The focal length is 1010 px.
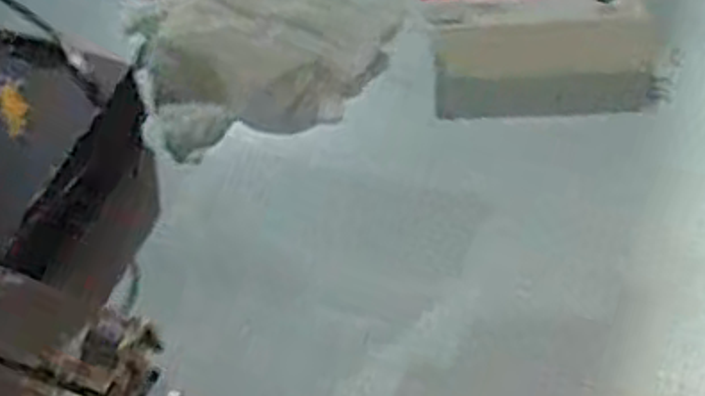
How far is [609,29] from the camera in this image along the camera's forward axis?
499 millimetres

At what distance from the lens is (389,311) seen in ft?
1.43

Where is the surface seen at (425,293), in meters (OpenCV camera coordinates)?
(0.032, 0.042, 0.440)

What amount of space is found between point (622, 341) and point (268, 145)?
188mm

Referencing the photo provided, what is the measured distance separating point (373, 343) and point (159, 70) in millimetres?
178

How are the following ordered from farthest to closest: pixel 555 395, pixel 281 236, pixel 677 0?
pixel 677 0 → pixel 281 236 → pixel 555 395

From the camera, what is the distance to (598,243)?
0.46 metres

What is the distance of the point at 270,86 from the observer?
50.0 cm

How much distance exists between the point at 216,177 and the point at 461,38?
0.14 m

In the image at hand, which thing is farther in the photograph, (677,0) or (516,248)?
(677,0)

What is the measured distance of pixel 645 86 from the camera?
0.50m

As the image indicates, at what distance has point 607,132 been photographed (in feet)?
1.60

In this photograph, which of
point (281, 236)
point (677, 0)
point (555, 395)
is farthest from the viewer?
point (677, 0)

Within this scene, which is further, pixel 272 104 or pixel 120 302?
pixel 272 104

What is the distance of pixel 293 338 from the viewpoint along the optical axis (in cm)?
43.2

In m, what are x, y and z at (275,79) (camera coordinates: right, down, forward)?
(-0.038, -0.058, 0.500)

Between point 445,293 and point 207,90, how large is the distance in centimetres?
15.9

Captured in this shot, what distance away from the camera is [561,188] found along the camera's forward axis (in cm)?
47.3

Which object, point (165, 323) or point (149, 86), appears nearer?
point (165, 323)

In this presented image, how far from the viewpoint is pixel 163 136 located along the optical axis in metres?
0.49

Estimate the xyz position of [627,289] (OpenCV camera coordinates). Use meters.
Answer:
(0.120, 0.040, 0.443)

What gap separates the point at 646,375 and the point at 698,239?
0.08 meters

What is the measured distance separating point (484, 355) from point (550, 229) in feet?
0.23
